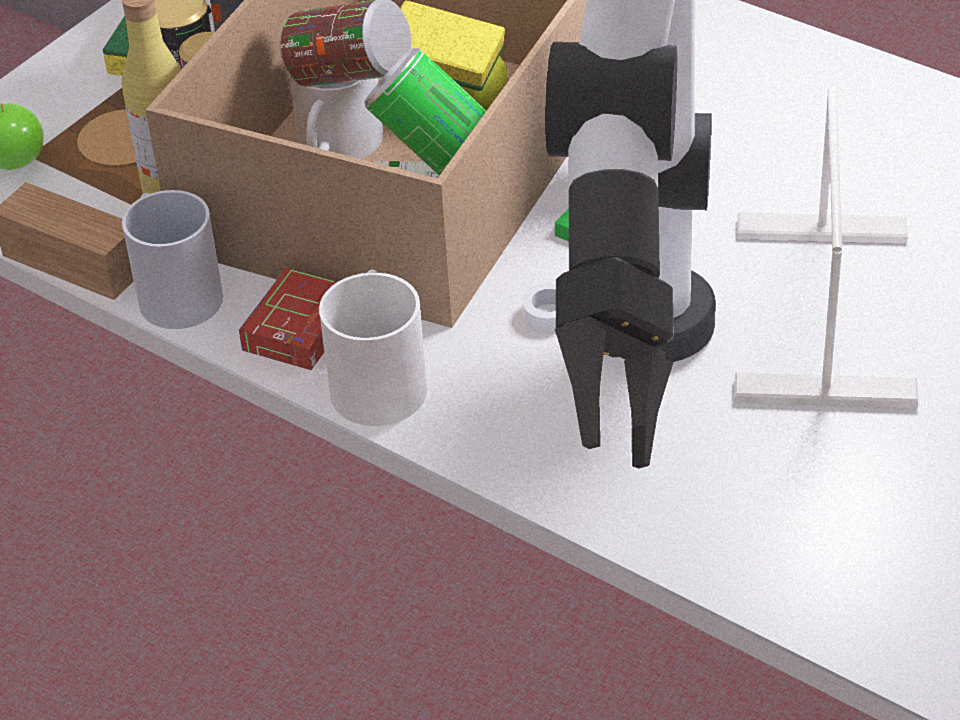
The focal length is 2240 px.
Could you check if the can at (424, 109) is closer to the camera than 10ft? Yes.
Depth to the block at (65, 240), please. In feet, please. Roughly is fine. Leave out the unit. 7
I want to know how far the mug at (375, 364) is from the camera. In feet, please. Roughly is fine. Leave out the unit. 6
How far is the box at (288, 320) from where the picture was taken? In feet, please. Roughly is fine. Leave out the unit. 7
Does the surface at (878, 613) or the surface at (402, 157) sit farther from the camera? surface at (402, 157)
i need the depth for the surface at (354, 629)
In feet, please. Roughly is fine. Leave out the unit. 9
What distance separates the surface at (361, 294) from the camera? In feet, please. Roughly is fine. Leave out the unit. 7
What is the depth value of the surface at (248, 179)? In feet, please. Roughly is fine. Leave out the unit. 7
